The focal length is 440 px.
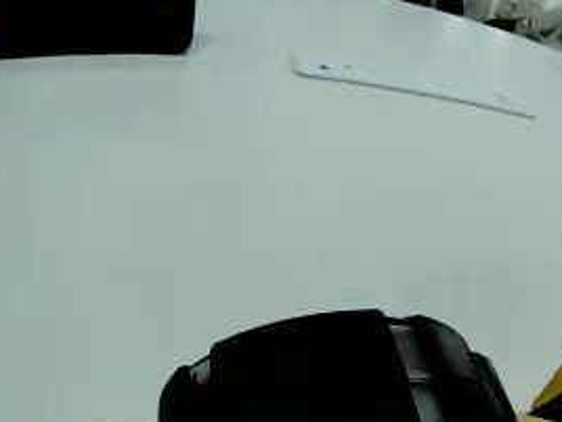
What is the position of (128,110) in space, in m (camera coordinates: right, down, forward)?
(-0.111, -0.071, 0.305)

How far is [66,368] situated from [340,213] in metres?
0.164

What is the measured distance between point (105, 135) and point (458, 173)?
0.249 m

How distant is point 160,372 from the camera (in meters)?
0.157

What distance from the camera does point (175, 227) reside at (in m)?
0.220

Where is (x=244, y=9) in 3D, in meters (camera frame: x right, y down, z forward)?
(-0.059, -0.279, 0.578)

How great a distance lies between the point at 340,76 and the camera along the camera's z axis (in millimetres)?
418

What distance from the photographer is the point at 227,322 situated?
0.181 m

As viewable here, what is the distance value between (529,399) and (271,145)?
0.711ft

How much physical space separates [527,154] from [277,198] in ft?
0.857

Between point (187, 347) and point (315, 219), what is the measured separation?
0.345ft

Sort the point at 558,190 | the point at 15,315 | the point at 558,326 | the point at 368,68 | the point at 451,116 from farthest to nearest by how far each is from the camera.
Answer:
1. the point at 368,68
2. the point at 451,116
3. the point at 558,190
4. the point at 558,326
5. the point at 15,315

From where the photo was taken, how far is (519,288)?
0.220 m

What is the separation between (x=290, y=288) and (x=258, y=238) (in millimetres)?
35

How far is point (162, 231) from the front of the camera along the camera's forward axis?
0.215 meters

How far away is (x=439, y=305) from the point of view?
0.203m

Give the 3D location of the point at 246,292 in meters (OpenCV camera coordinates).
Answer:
(-0.016, 0.036, 0.195)

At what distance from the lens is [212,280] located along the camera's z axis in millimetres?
197

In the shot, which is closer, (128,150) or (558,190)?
(128,150)

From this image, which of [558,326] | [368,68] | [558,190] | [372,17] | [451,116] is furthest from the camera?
[372,17]

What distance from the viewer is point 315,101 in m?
0.365

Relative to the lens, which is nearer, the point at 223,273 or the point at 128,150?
the point at 223,273

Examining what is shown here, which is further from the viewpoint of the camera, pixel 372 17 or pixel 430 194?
pixel 372 17
